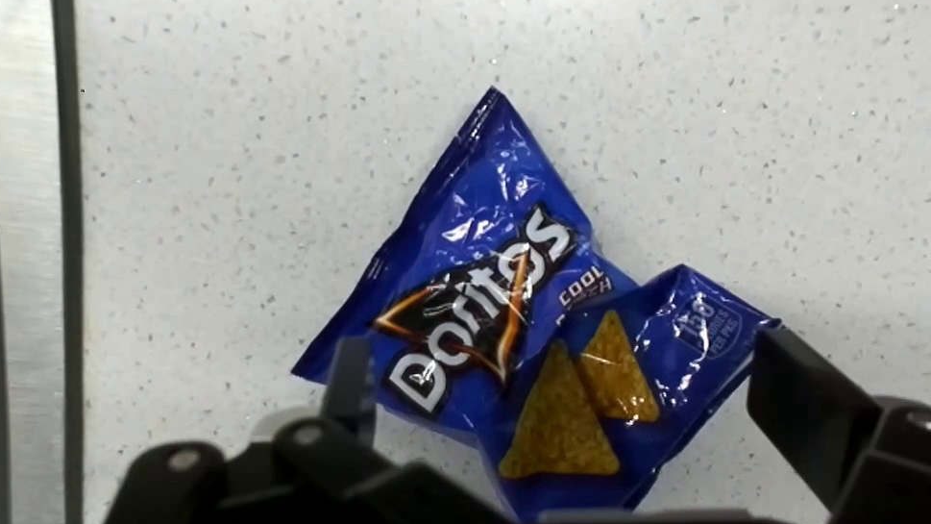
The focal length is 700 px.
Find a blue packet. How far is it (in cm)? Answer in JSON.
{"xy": [489, 262], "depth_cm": 24.2}
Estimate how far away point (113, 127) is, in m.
0.27
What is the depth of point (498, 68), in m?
0.27
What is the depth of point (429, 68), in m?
0.27
